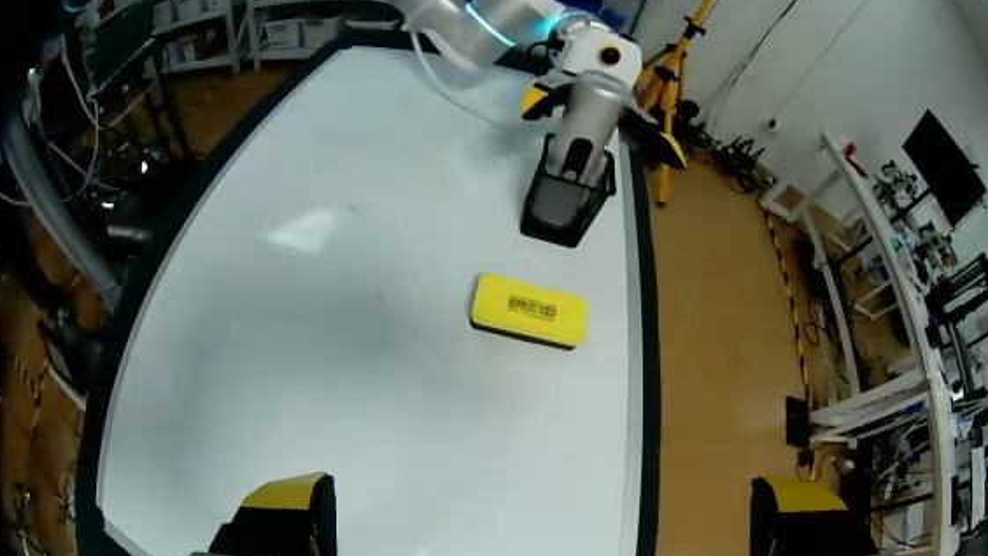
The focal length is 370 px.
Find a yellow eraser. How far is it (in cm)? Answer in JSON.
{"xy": [508, 306], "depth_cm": 34.2}
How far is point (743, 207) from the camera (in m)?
2.050
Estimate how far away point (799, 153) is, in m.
2.226
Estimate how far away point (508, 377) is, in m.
0.339
